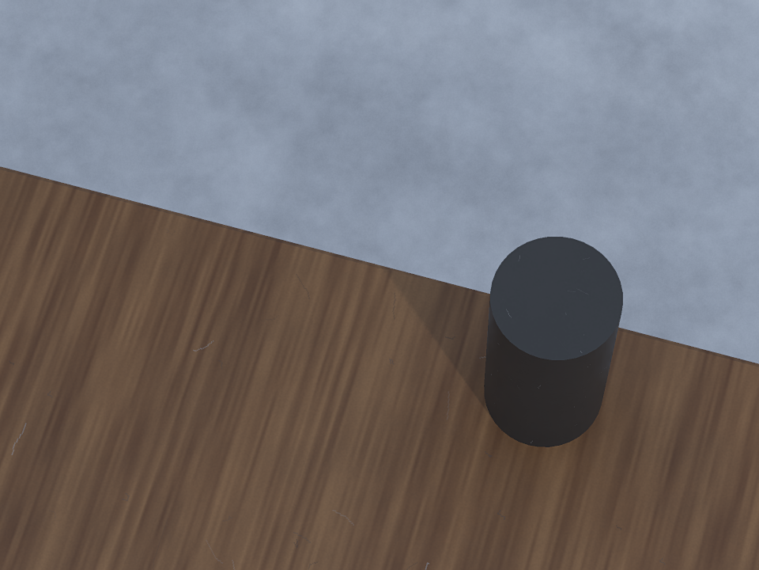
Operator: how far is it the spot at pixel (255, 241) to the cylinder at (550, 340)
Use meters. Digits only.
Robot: 0.15
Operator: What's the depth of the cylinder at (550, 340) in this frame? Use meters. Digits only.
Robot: 0.69
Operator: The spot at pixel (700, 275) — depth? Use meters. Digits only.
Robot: 1.70
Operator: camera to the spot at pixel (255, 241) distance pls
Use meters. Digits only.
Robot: 0.80
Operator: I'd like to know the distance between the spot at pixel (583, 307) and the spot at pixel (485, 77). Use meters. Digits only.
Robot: 1.08
